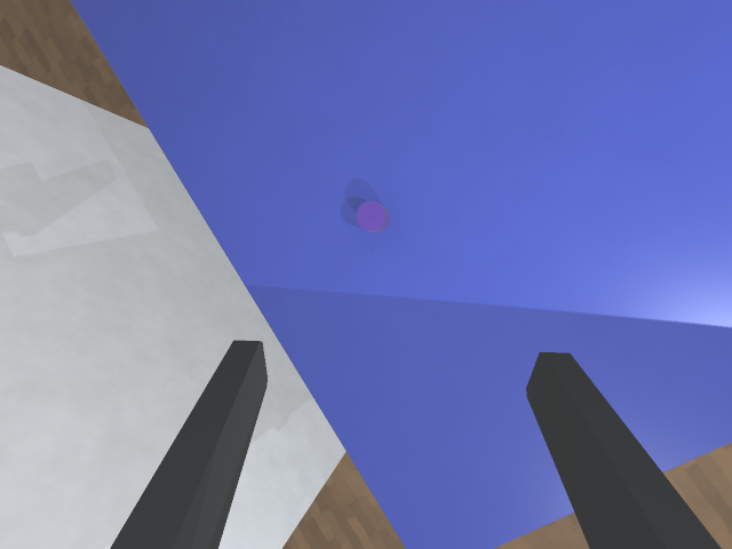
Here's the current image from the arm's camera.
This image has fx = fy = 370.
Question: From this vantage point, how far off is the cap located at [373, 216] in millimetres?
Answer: 332 mm.

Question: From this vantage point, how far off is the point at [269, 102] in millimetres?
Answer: 381 mm.

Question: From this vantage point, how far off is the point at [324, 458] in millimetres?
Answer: 909 mm.

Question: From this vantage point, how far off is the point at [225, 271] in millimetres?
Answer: 1040 mm.

